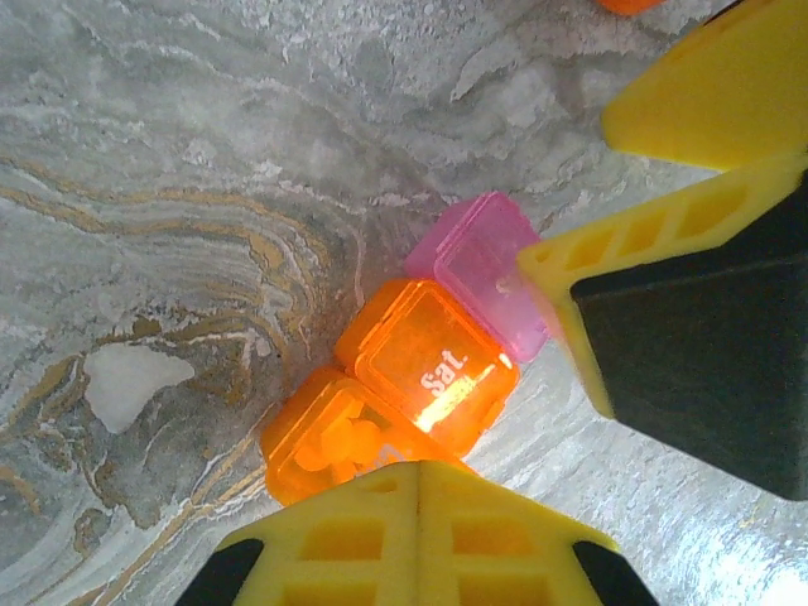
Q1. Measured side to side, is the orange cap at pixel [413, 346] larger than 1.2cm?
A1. Yes

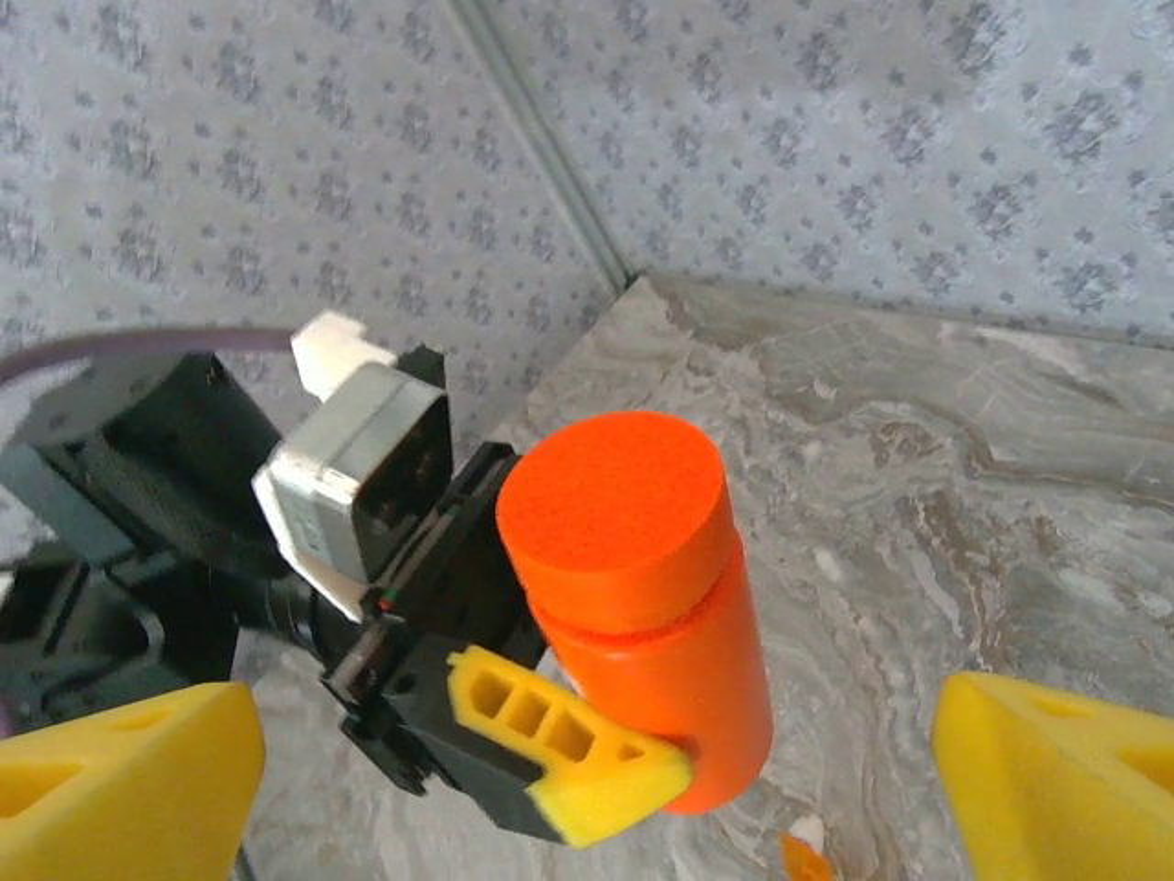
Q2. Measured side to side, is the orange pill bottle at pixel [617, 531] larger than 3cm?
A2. Yes

